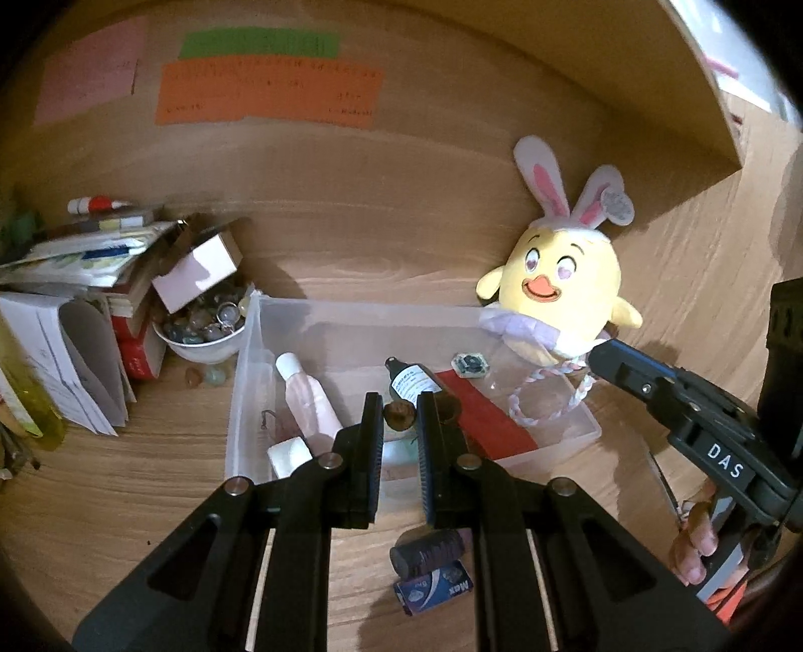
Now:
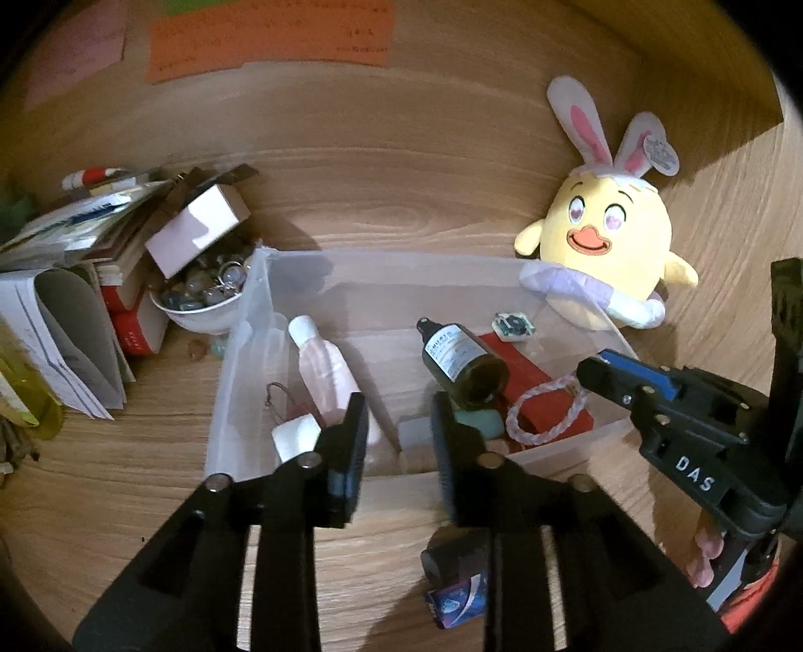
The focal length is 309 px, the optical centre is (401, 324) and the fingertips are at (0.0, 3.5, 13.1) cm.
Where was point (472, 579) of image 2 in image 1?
[432, 573]
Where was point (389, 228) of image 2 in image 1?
[364, 274]
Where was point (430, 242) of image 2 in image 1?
[399, 288]
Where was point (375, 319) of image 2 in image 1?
[350, 357]
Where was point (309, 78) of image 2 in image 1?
[302, 136]
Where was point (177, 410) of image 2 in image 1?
[178, 430]
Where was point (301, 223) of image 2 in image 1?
[286, 267]
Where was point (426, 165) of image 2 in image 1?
[399, 219]
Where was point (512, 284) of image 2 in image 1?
[472, 325]
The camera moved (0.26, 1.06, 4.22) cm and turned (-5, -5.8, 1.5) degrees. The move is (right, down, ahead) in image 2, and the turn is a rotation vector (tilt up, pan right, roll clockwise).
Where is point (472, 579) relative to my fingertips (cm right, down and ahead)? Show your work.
Same point in image 1: (432, 573)
Lens distortion: large, but it has little effect on this depth
Without the rotation = (432, 573) rotated by (5, 5.8, -1.5) degrees = (467, 534)
Disparity in y = 534 − 579 = -45 px
Pixels from centre = 534 − 324 = 210 px
Depth = (focal length × move down − pixels from centre × move ahead) / disparity = (309 × 1.06 − 210 × 4.22) / (-45) = (327.54 − 886.2) / (-45) = -558.66 / (-45) = 12.4 cm
Right of the camera ≈ 3.9 cm
Down from the camera ≈ 14.2 cm
From the fingertips = (right, down, depth) − fingertips = (3.9, 14.2, 12.4) − (0.0, 3.5, 13.1) = (3.9, 10.7, -0.7) cm
Between the fingers? no
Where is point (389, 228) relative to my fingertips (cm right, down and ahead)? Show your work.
Same point in image 1: (364, 274)
Lens distortion: too large to triangulate
Estimated depth ≈ 30.3 cm
Right of the camera ≈ -1.2 cm
Down from the camera ≈ -9.8 cm
From the fingertips = (right, down, depth) − fingertips = (-1.2, -9.8, 30.3) − (0.0, 3.5, 13.1) = (-1.2, -13.3, 17.2) cm
Between the fingers? no
